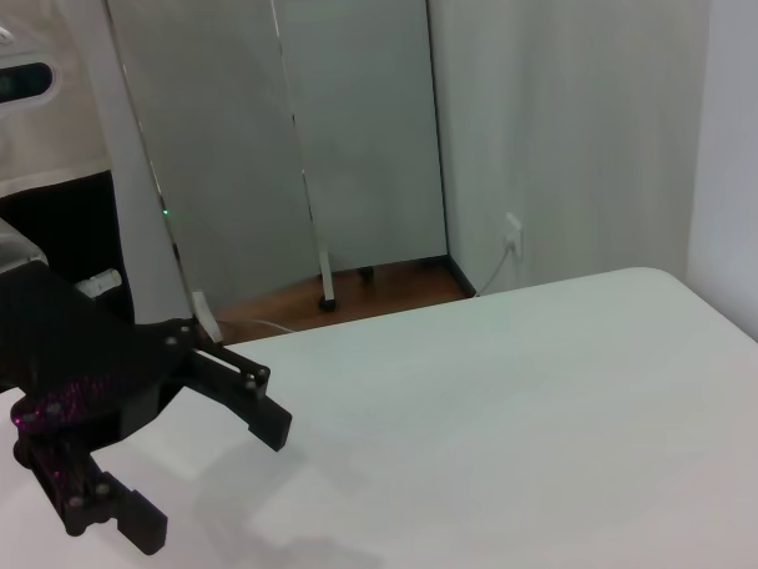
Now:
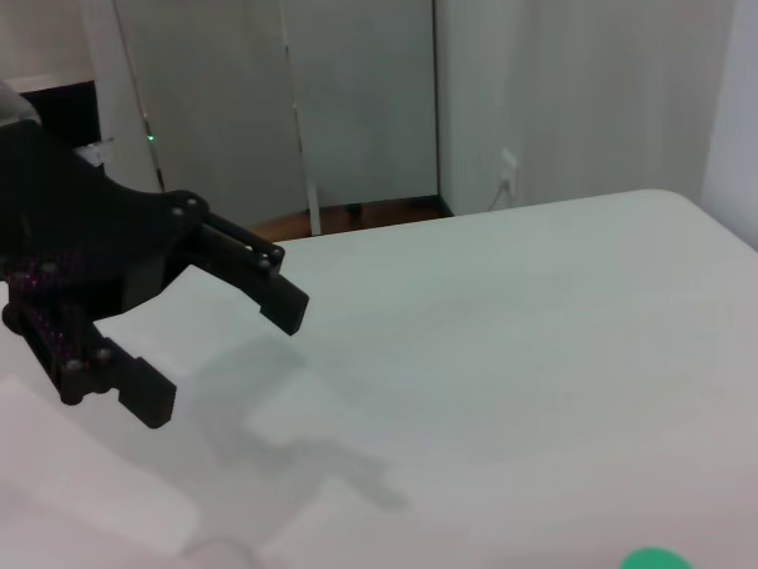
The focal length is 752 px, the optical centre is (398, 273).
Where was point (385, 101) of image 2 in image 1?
[392, 168]
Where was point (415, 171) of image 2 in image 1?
[424, 233]
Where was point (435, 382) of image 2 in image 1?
[429, 474]
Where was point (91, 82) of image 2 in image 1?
[107, 172]
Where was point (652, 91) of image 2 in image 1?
[640, 164]
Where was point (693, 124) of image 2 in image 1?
[680, 196]
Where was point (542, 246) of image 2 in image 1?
[534, 328]
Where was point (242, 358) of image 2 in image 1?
[245, 455]
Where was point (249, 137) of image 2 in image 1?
[261, 208]
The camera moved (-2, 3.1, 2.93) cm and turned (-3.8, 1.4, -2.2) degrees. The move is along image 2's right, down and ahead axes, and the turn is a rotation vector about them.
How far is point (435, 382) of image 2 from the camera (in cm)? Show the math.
Match in image 1: (429, 474)
Lens distortion: small
Corrected for the turn = (429, 474) rotated by (3.8, -1.4, 2.2) degrees = (404, 422)
Shift in y = 422 − 382 = 40 px
Pixels from centre = 422 − 273 = 149 px
Depth = (focal length × move down − pixels from centre × move ahead) ÷ shift = (752 × 3.1 − 149 × 2.93) ÷ 40 = (2331.2 − 436.57) ÷ 40 = 1894.63 ÷ 40 = 47.4 cm
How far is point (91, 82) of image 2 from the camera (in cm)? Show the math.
Match in image 1: (107, 172)
Lens distortion: small
Corrected for the turn = (107, 172) rotated by (3.8, -1.4, 2.2) degrees = (87, 108)
Shift in y = 108 − 82 = 26 px
Pixels from centre = 108 − 273 = -165 px
Depth = (focal length × move down − pixels from centre × move ahead) ÷ shift = (752 × 3.1 − (-165) × 2.93) ÷ 26 = (2331.2 − (-483.45)) ÷ 26 = 2814.65 ÷ 26 = 108.3 cm
